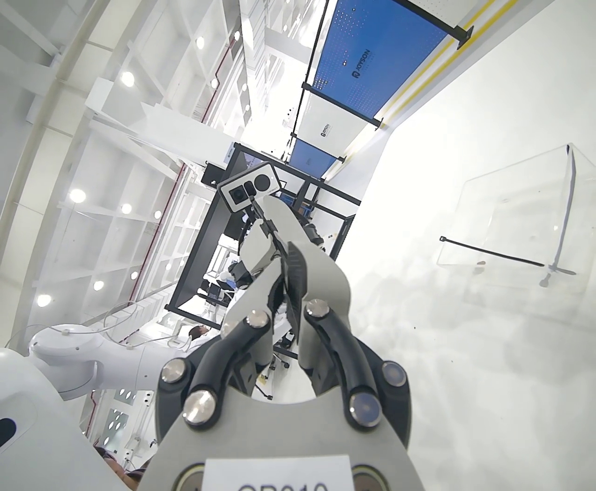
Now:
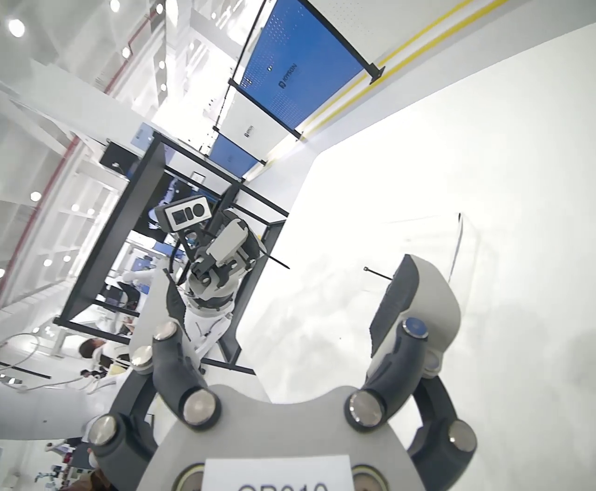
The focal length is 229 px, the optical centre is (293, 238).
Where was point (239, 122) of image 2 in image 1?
[315, 123]
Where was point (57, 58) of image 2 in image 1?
[162, 99]
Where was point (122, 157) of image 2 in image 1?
[216, 175]
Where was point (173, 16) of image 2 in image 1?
[249, 39]
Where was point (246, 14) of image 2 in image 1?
[315, 16]
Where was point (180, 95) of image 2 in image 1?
[262, 111]
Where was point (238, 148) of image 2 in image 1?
[315, 149]
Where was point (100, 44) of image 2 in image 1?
[195, 80]
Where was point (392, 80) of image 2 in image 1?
[484, 38]
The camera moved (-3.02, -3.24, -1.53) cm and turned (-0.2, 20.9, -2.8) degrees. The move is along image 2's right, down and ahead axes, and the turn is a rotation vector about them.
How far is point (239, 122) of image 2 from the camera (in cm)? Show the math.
Match in image 1: (315, 123)
Lens distortion: small
Without the rotation = (315, 123) rotated by (0.2, -20.9, 2.8) degrees = (236, 118)
Shift in y = 118 - 122 = -4 px, too small to triangulate
Depth ≈ 226.0 cm
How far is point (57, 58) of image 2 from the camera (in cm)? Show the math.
Match in image 1: (162, 99)
Lens distortion: too large to triangulate
Depth ≈ 247.8 cm
